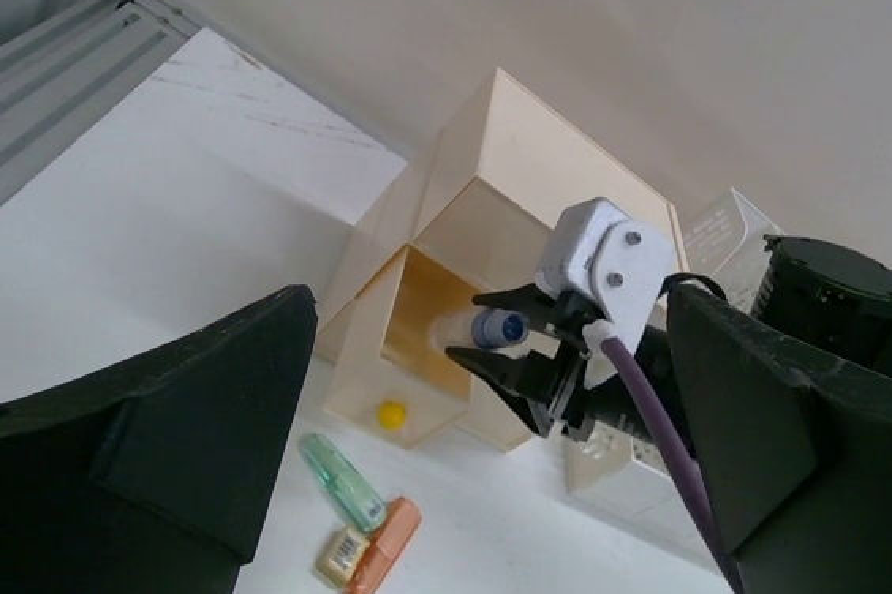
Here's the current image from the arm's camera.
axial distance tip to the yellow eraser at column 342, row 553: 0.5 inches
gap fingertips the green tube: 14.9 inches
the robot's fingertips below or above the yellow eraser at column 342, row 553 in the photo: above
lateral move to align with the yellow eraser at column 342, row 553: left by 4.4 inches
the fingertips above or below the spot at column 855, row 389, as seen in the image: above
